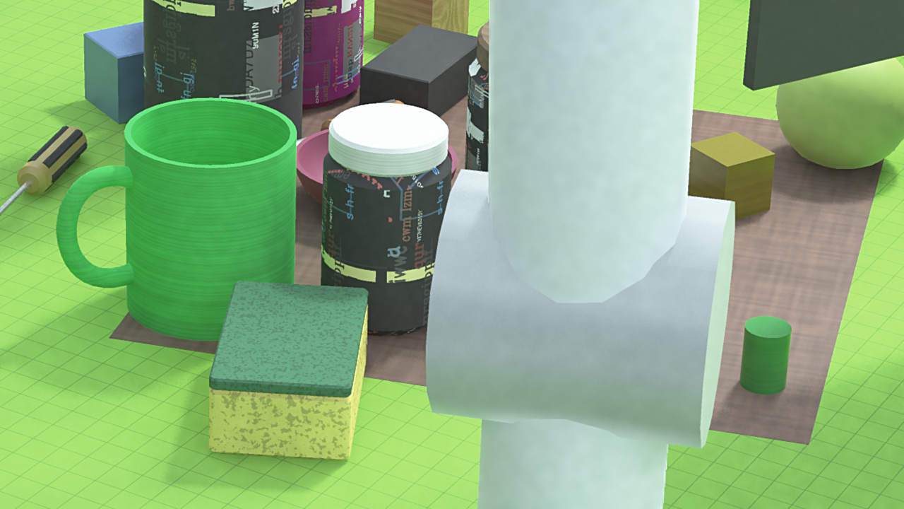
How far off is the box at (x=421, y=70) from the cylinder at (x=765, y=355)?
approx 1.2 ft
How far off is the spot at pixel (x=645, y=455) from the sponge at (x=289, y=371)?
approx 0.9 ft
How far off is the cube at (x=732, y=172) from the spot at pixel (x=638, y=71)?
approx 1.9 ft
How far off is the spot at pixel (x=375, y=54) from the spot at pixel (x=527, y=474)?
approx 2.3 ft
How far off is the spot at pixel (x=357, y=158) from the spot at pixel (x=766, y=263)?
approx 0.8 ft
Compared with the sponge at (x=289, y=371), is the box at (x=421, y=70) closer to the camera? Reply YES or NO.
NO
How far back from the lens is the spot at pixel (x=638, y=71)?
The depth is 3.1 ft.
